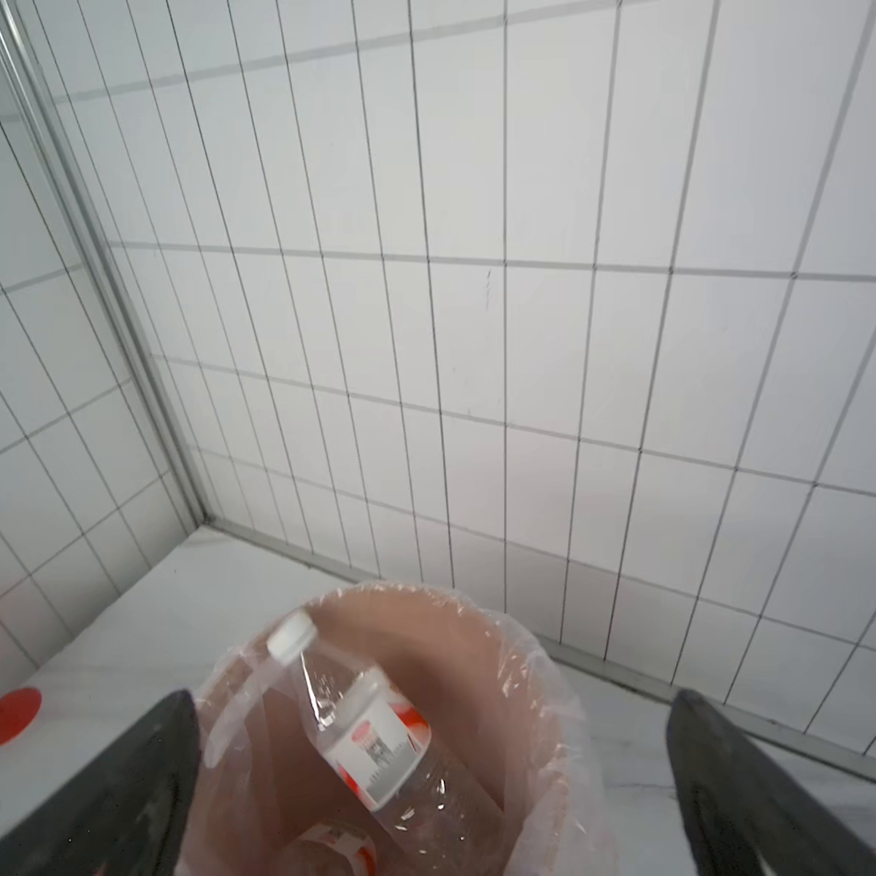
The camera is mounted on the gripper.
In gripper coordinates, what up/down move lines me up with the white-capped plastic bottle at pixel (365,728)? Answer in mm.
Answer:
245 mm down
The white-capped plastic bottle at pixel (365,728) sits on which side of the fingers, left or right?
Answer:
left
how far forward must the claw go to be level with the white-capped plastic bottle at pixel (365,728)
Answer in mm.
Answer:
166 mm
